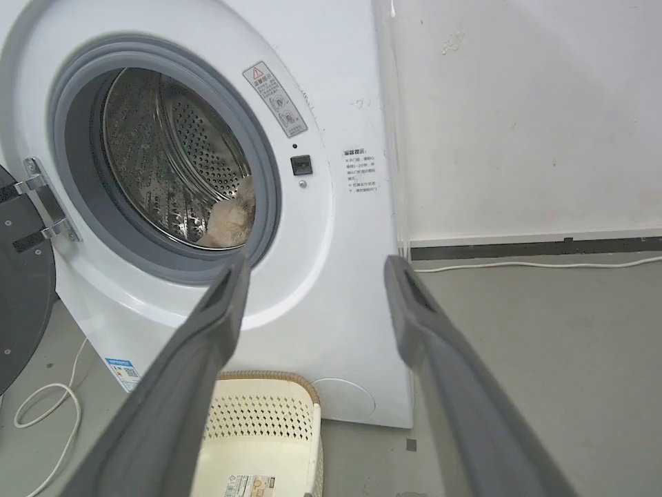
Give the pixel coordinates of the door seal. (265,203)
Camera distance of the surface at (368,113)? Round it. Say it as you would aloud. thirty-two centimetres
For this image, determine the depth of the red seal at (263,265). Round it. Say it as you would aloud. not in the image
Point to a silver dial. silver dial not visible
